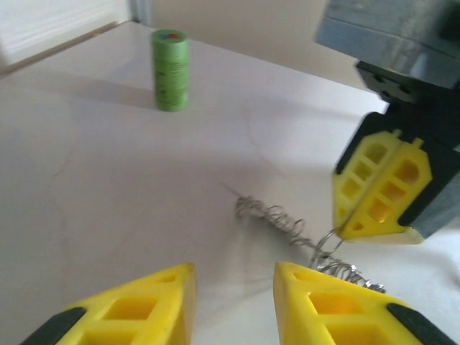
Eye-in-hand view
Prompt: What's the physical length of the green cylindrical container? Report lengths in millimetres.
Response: 113mm

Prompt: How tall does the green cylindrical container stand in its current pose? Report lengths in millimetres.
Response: 107mm

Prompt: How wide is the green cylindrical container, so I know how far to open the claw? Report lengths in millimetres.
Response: 49mm

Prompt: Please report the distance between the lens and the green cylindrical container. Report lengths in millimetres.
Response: 367mm

